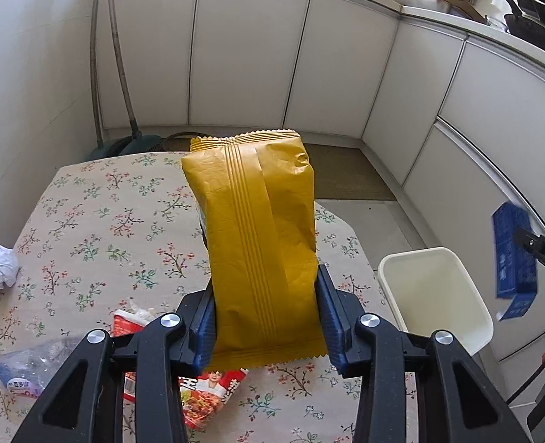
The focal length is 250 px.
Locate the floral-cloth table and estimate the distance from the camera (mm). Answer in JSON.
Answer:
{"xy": [115, 205], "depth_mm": 368}

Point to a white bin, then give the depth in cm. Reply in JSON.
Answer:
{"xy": [435, 300], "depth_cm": 46.5}

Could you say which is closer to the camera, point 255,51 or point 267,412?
point 267,412

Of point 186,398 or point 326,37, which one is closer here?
point 186,398

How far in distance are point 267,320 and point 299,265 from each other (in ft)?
0.08

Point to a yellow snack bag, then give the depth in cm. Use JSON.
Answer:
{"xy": [260, 238], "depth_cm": 9.6}

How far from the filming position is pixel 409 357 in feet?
0.20

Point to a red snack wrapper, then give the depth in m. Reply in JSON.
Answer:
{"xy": [206, 399], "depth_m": 0.191}

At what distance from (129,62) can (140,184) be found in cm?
67.0

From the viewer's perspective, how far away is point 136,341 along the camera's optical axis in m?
0.07

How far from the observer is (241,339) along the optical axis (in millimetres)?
95

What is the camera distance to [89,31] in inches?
20.32

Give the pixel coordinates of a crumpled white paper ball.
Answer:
(0,267)

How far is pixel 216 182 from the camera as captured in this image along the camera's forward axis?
9.8cm

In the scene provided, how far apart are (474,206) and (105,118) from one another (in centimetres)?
137.1

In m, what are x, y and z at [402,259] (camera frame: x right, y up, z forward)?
(0.230, -0.070, 0.409)

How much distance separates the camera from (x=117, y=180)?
15.89 inches

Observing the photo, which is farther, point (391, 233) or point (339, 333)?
point (391, 233)

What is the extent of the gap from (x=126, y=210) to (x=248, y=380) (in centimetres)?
31.2

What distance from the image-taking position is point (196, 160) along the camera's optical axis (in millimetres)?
102

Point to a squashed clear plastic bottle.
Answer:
(30, 370)

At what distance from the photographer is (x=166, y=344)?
65 mm

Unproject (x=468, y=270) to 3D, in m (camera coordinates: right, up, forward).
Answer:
(0.582, -0.154, 0.585)
